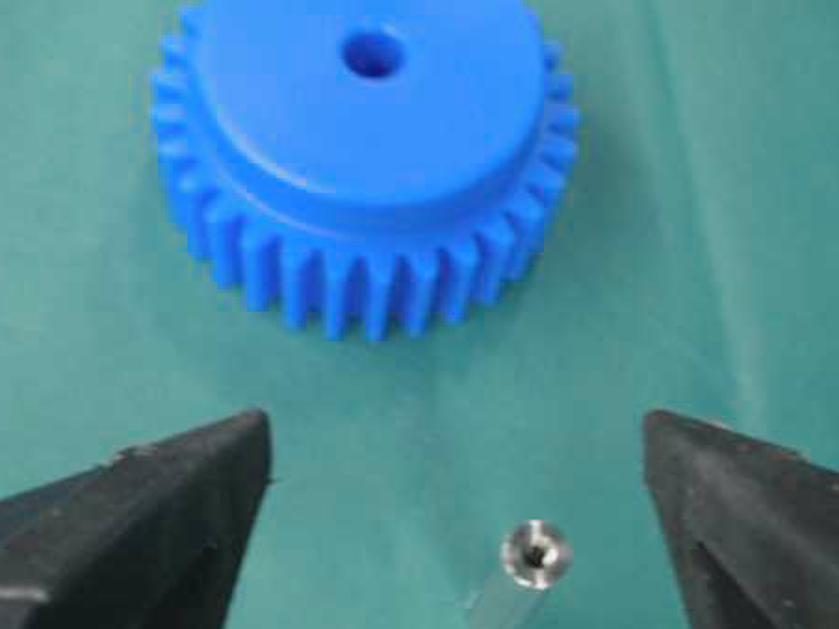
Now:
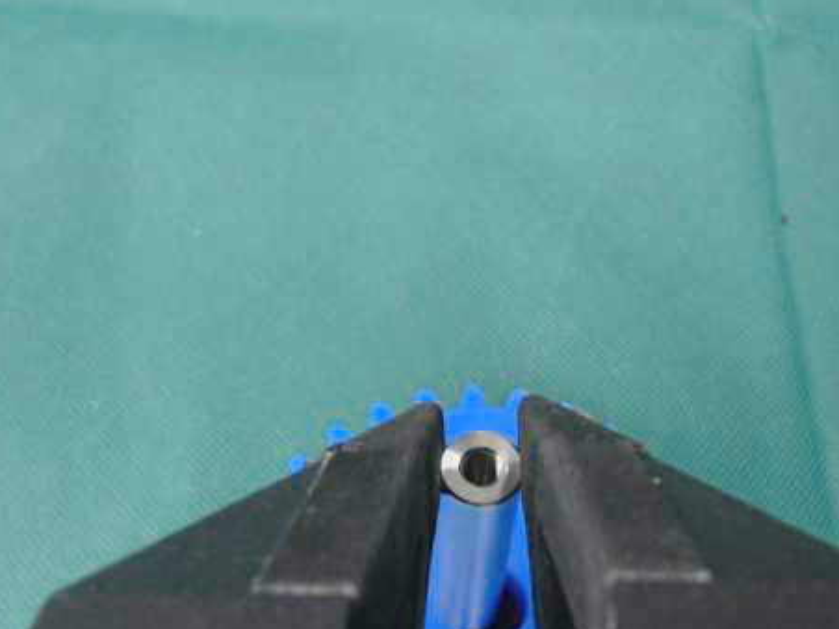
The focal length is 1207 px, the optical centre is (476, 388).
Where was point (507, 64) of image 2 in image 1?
out of view
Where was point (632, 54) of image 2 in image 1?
out of view
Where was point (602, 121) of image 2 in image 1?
out of view
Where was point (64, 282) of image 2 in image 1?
out of view
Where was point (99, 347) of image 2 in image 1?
out of view
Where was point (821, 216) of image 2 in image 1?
out of view
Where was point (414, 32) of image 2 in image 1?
out of view
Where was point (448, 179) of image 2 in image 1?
out of view
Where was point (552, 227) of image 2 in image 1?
out of view
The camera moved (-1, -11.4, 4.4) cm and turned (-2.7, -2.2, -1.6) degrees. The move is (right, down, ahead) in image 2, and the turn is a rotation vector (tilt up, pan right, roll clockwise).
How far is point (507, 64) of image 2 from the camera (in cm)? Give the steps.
Same point in image 1: out of view, so can't triangulate
Depth by eye ≈ 25.3 cm
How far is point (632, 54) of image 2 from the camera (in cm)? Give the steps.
Same point in image 1: out of view, so can't triangulate
Depth by eye ≈ 25.6 cm
